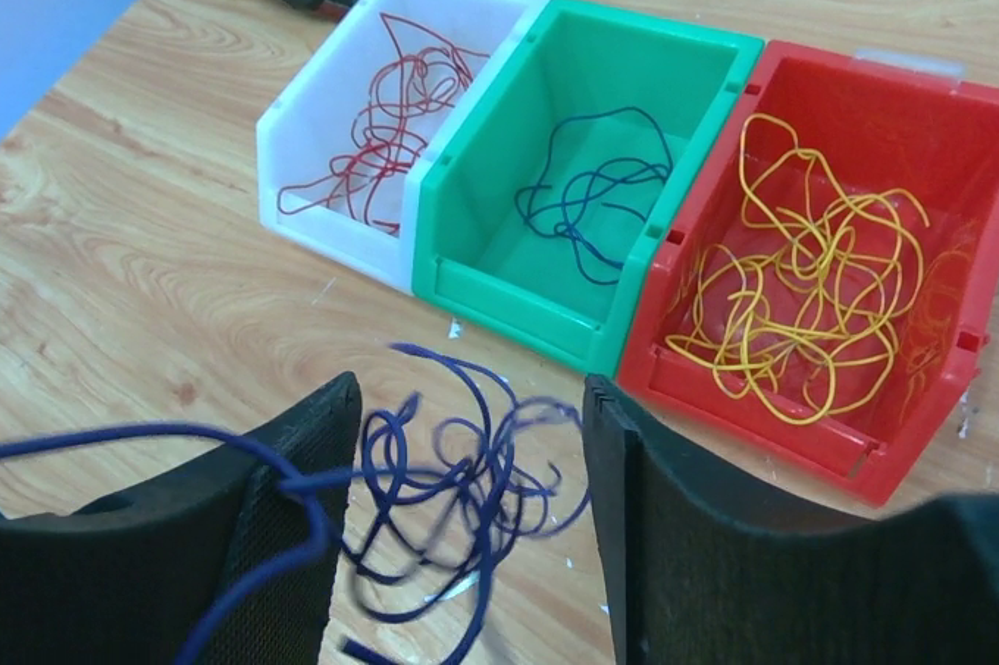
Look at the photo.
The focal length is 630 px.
### Which side of the image centre has room free of the small white plastic bin at (315, 129), left or right?
right

### For a person standing where the camera is and facing the same way, which hand, left or right, is farther from the red plastic bin at (926, 135)?
left

